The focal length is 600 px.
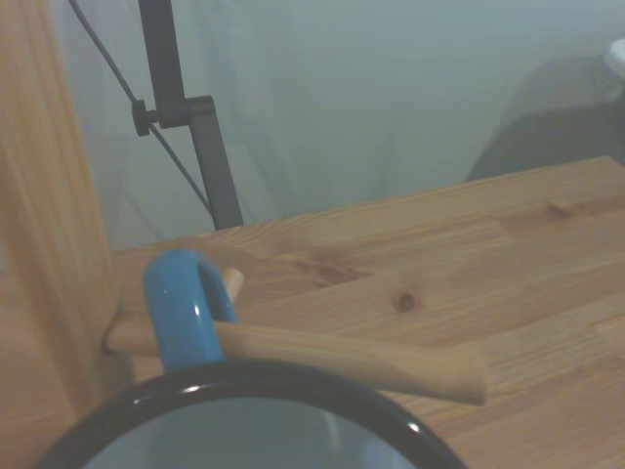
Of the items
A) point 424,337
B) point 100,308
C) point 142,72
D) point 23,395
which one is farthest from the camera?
point 142,72

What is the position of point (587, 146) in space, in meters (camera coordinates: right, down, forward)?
(0.491, -0.163, 1.077)

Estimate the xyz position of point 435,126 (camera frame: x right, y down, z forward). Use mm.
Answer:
(188, -169, 914)

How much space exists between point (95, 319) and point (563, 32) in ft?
2.987

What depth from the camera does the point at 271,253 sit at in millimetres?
484

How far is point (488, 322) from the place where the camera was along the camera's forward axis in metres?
0.448

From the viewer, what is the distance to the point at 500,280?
483 mm

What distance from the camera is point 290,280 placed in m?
0.462

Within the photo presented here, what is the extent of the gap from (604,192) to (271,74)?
0.407 metres

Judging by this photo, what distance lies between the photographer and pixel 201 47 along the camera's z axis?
700 mm

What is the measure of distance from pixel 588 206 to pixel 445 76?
0.358 meters

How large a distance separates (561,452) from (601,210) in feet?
0.900

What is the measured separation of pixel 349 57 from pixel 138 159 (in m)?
0.300

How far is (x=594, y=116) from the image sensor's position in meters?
1.030

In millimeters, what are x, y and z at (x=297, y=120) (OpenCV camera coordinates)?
(-18, -160, 818)

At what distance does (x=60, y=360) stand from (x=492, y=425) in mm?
318

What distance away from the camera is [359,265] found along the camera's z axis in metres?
0.482

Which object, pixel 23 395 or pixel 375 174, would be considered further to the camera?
pixel 375 174

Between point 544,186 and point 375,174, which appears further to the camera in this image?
point 375,174

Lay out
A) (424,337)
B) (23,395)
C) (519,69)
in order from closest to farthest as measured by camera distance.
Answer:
(23,395) → (424,337) → (519,69)

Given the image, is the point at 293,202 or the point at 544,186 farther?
the point at 293,202

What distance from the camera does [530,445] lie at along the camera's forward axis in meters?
0.376

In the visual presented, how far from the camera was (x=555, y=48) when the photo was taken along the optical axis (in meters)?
0.894
